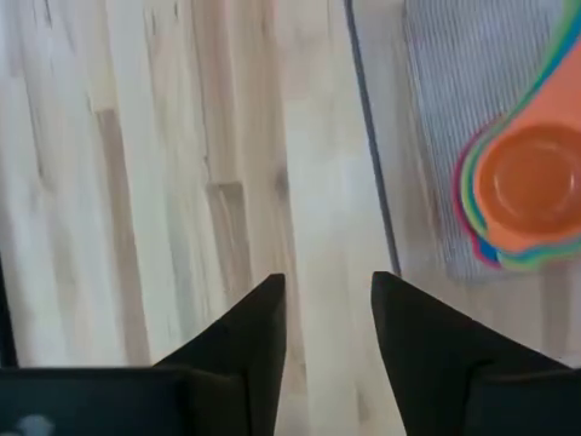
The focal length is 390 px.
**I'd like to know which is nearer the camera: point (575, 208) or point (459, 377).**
point (459, 377)

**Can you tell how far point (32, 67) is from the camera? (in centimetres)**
about 42.6 centimeters

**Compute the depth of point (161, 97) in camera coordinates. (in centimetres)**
about 36.4 centimeters

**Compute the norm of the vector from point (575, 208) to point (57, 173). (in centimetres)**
about 46.5 centimeters

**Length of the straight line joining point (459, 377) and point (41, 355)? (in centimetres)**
about 55.4 centimeters

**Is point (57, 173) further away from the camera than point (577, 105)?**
yes

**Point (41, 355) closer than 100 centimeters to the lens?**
yes

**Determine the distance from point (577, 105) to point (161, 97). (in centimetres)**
about 31.9 centimeters

